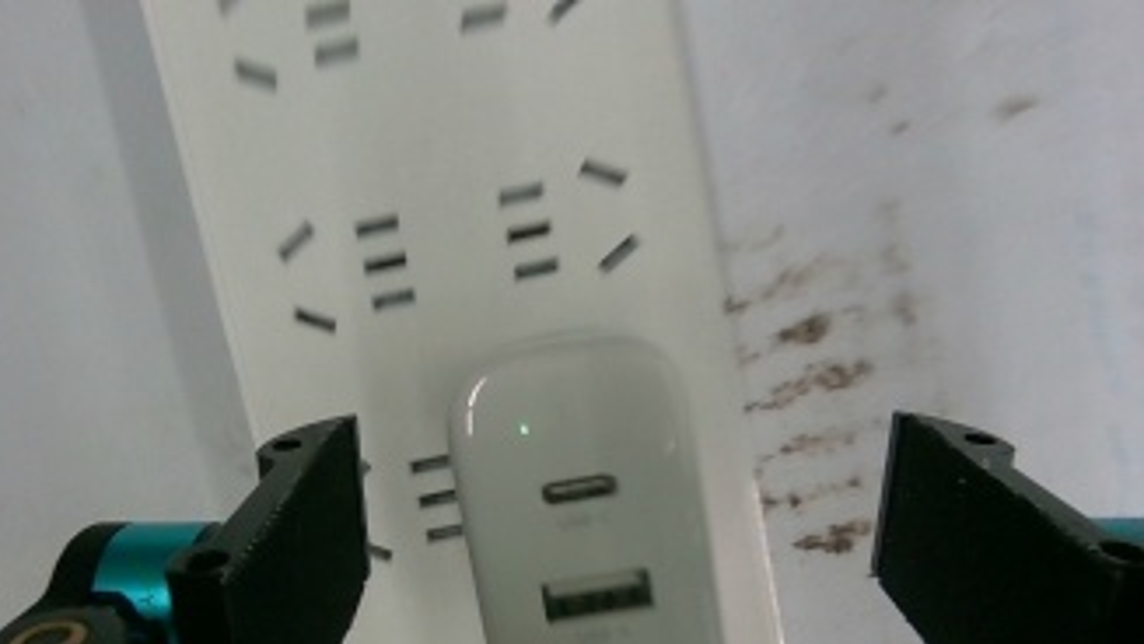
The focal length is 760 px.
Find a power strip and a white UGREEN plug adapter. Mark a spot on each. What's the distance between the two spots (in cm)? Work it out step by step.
Power strip: pixel (442, 162), depth ≈ 12.7 cm
White UGREEN plug adapter: pixel (572, 428), depth ≈ 13.2 cm
Difference in the image plane ≈ 5.0 cm
Depth difference = 13.2 − 12.7 = 0.5 cm
Total distance = √(difference in the image plane² + depth difference²) = √(5.0² + 0.5²) = 5.0 cm
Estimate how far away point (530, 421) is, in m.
0.132
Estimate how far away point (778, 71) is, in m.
0.150
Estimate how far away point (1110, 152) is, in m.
0.151
